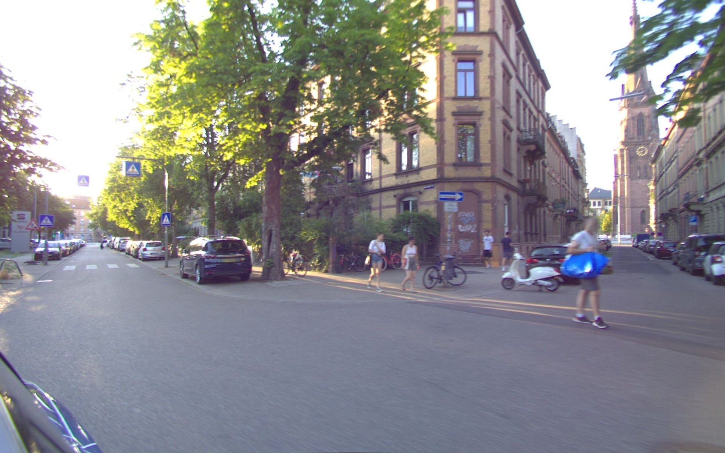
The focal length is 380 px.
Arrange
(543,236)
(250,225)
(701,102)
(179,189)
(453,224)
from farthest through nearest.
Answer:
(543,236) > (179,189) > (250,225) > (453,224) > (701,102)

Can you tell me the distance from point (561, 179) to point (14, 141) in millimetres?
49936

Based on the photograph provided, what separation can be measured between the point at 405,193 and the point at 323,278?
32.0ft

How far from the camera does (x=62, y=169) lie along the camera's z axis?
16384 mm

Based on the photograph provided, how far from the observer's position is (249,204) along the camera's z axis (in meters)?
25.9

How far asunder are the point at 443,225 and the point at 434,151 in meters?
3.99

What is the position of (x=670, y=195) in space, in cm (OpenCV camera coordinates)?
(4449, -404, 5344)

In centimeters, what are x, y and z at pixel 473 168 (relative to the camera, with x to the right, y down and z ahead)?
(627, -298, 2022)

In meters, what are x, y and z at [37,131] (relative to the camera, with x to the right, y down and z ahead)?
(-13.08, -3.75, 15.46)

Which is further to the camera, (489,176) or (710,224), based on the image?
(710,224)

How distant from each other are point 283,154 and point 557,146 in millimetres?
40448

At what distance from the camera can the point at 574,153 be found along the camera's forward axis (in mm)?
67716

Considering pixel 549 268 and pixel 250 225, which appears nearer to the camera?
pixel 549 268

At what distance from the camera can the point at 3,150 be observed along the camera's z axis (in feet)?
47.4

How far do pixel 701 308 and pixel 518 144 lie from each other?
65.8 feet

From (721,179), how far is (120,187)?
164 feet

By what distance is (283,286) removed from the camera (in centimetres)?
1246

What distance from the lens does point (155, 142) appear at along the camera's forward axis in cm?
1905

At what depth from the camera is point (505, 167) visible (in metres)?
22.5

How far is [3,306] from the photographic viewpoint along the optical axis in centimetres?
847

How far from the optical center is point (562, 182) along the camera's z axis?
46801 millimetres

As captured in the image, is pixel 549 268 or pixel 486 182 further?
pixel 486 182

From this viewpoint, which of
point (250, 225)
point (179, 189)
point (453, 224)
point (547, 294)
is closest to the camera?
point (547, 294)
